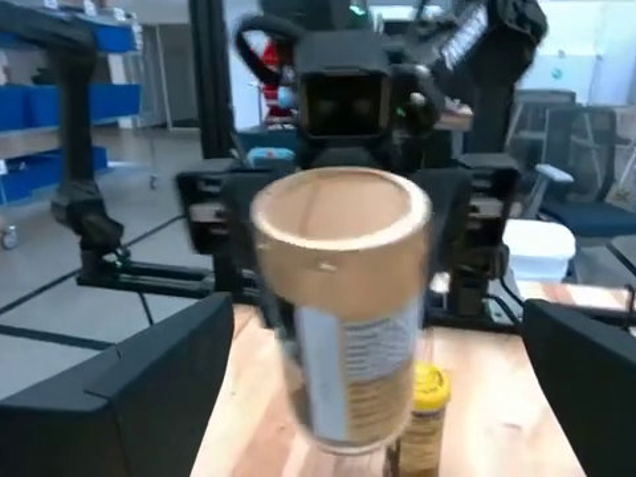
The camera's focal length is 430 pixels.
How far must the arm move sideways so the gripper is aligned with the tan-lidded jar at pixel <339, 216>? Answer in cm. 1.0 cm to the left
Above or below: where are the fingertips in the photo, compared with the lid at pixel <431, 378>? Above
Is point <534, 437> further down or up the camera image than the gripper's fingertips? Down
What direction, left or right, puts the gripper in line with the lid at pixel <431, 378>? Right
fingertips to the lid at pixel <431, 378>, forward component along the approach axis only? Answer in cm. 19.0 cm
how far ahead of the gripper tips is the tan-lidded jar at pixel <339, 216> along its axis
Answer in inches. 2.3 in
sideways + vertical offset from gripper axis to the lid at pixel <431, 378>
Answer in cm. 6.3 cm to the right / 16.8 cm down
